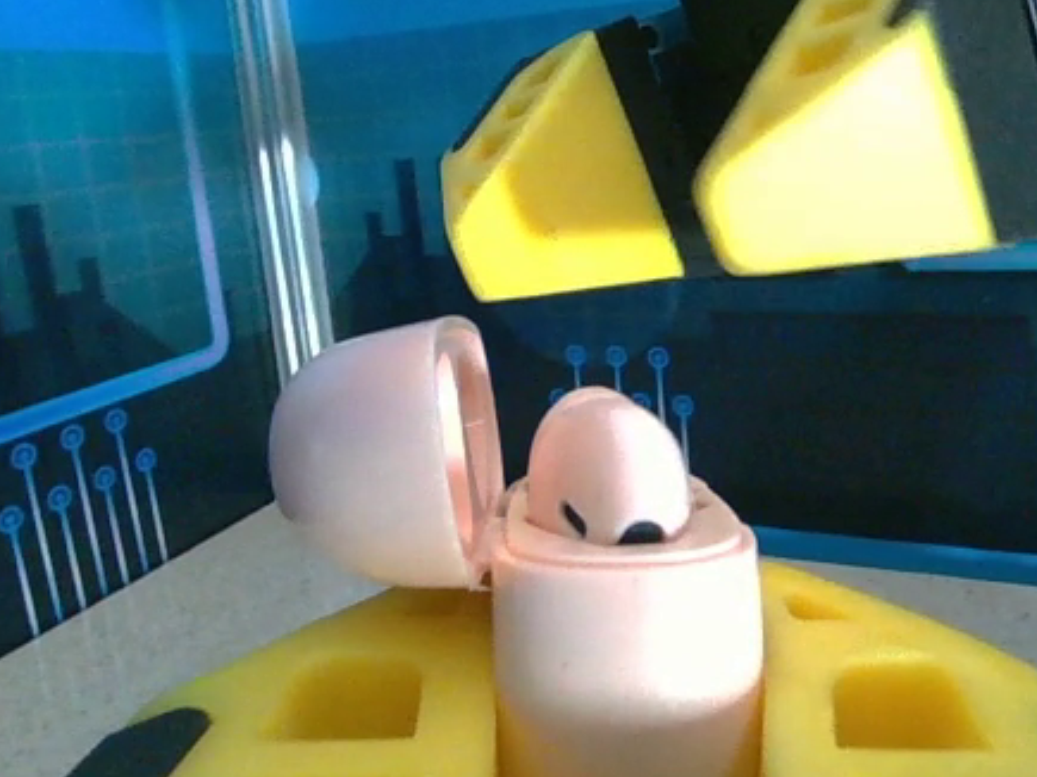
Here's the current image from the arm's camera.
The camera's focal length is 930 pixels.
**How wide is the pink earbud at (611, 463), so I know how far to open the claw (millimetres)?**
13 millimetres.

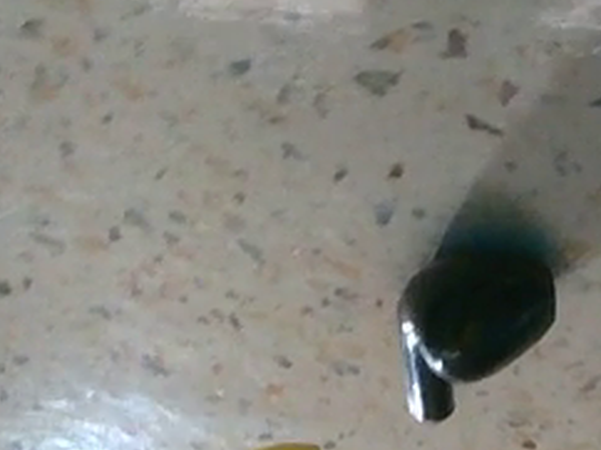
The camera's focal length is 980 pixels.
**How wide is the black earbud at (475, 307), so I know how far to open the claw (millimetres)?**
14 millimetres.

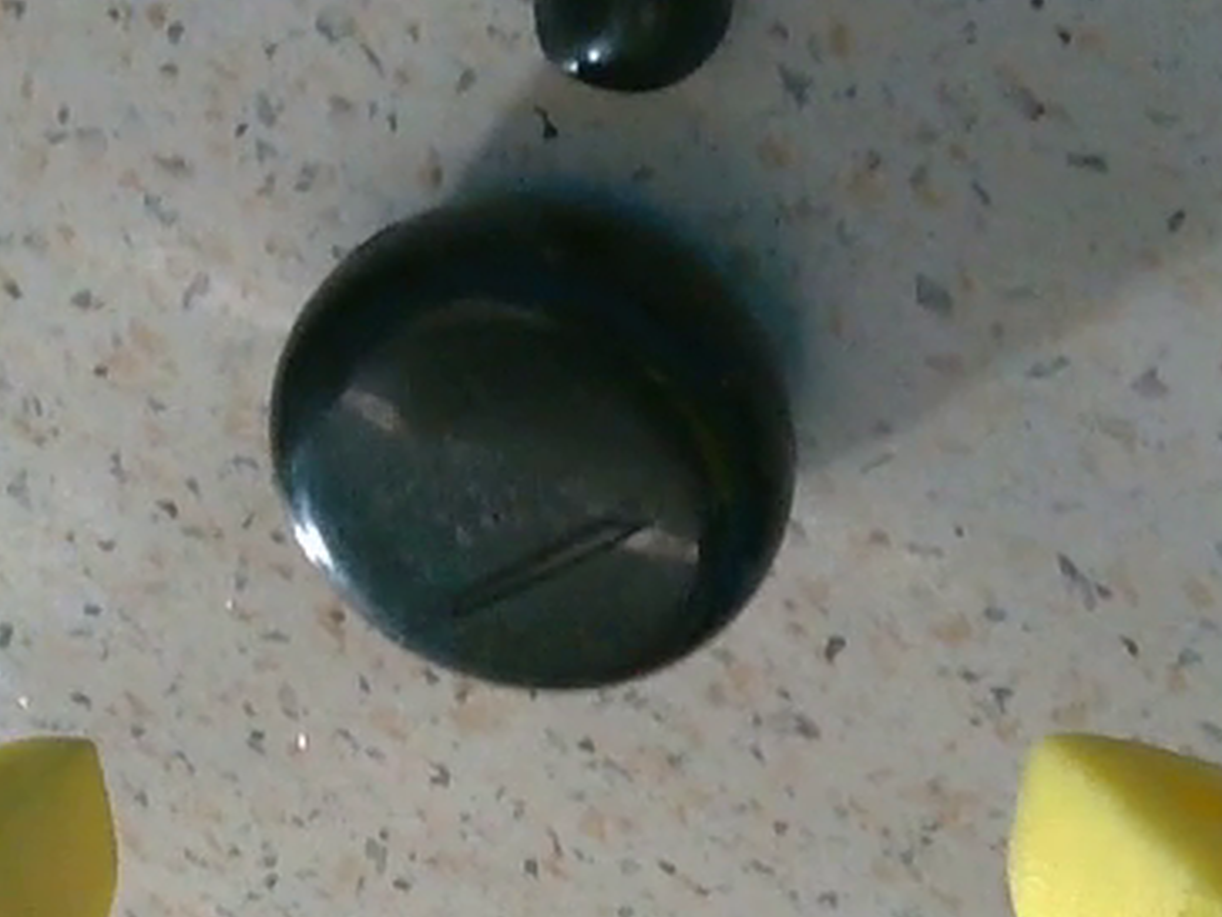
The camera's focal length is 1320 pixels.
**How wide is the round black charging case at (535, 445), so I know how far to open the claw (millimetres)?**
47 millimetres.

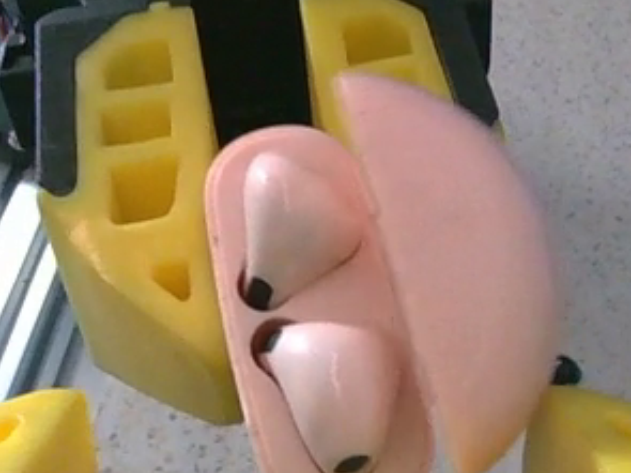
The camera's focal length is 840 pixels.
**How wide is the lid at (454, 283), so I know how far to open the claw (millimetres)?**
16 millimetres.

